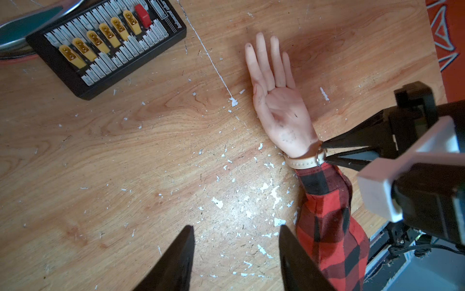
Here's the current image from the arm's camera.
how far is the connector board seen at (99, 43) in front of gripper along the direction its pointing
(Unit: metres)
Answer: Looks like 0.139 m.
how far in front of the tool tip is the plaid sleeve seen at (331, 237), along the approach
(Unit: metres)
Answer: Close to 0.087 m.
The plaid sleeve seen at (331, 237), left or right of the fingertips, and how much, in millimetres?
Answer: That's 138 mm to the right.
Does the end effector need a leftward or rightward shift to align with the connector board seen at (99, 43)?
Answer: The connector board seen at (99, 43)? left.
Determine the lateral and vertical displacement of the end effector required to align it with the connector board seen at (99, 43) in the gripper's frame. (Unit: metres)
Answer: Shift 0.147 m to the left and 0.097 m up.
